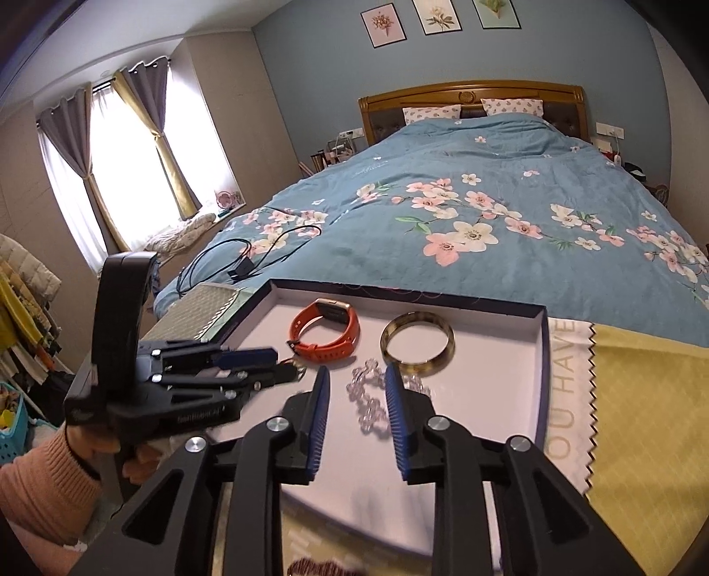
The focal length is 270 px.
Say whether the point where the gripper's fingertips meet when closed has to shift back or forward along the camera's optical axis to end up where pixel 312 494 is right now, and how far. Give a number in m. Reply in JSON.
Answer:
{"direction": "forward", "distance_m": 0.020}

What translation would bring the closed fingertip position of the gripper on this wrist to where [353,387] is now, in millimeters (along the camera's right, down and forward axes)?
(-3, 27, 80)

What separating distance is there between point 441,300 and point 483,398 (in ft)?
0.297

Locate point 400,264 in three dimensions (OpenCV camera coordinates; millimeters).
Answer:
(73, -70, 442)

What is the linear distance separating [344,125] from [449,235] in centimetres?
228.1

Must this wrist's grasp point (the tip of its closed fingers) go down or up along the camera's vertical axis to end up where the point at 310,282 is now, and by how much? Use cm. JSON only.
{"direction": "up", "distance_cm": 6.3}

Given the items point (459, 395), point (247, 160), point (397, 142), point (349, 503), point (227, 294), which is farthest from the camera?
point (247, 160)

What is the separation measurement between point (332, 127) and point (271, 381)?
2.645 m

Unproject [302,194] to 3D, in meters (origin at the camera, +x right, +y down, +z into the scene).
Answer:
(-0.236, -0.495, 1.116)

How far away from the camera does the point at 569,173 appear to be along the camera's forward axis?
2.213 ft

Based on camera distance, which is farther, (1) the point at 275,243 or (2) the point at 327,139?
(2) the point at 327,139

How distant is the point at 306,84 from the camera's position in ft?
6.304

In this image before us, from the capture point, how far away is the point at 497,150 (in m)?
1.027

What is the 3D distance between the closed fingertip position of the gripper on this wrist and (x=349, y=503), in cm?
8.8

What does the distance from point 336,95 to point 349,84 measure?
17.6 cm

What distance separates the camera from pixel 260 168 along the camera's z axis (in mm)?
2253

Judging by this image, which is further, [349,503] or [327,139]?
[327,139]

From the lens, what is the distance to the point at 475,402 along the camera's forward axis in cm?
17.0

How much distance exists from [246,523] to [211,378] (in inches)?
5.22

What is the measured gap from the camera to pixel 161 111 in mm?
1465

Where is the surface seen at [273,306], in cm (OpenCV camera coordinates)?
(-10.2, 0.0, 32.7)

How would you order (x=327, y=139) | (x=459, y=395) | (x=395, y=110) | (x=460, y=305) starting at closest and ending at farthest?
(x=459, y=395) → (x=460, y=305) → (x=395, y=110) → (x=327, y=139)

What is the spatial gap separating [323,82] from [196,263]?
2.148 metres

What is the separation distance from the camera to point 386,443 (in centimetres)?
16.7

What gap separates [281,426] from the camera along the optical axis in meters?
0.075

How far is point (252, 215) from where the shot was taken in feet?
3.391

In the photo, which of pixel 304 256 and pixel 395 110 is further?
pixel 395 110
